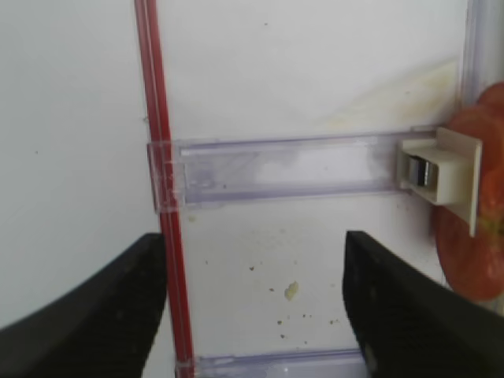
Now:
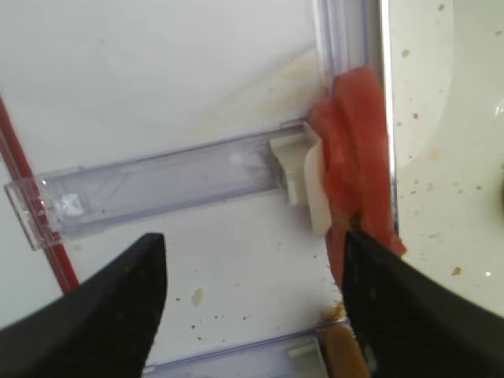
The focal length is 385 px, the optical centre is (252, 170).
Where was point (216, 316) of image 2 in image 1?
[304, 315]
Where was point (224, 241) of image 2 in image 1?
[330, 236]
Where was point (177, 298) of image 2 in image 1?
[271, 289]
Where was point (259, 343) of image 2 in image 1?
[339, 352]
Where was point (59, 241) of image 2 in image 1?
[177, 208]
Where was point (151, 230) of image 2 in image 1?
[264, 213]
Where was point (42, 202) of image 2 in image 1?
[173, 167]
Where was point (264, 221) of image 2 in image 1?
[373, 222]
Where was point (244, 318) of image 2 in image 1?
[331, 322]
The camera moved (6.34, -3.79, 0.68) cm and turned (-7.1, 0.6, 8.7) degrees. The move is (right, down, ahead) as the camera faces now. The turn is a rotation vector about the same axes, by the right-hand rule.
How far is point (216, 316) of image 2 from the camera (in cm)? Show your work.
Match in image 1: (304, 315)
Lens distortion: small
Without the rotation = (304, 315) rotated by (7.1, -0.6, -8.7) degrees = (315, 254)
Parallax in x = 315 − 216 = 99 px
Pixels from centre = 315 − 252 = 63 px
Depth = (focal length × move right − pixels from centre × move ahead) / parallax = (385 × 6.34 − 63 × 0.68) / 99 = (2440.9 − 42.84) / 99 = 2398.06 / 99 = 24.2 cm
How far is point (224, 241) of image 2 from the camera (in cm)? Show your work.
Match in image 1: (330, 236)
Lens distortion: small
Without the rotation = (330, 236) rotated by (7.1, -0.6, -8.7) degrees = (330, 176)
Parallax in x = 330 − 224 = 106 px
Pixels from centre = 330 − 252 = 78 px
Depth = (focal length × move right − pixels from centre × move ahead) / parallax = (385 × 6.34 − 78 × 0.68) / 106 = (2440.9 − 53.04) / 106 = 2387.86 / 106 = 22.5 cm
